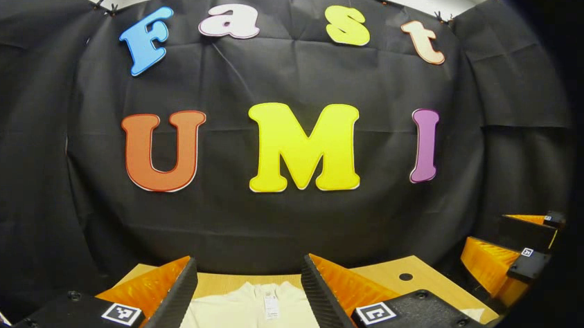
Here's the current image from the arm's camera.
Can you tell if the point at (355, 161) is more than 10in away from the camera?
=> yes
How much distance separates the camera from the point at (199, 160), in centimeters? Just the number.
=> 62.4
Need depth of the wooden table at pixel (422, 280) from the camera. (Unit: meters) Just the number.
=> 0.555
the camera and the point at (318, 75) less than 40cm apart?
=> no
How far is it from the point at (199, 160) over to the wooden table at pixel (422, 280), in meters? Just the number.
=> 0.869
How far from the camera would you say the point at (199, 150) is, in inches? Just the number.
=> 24.6
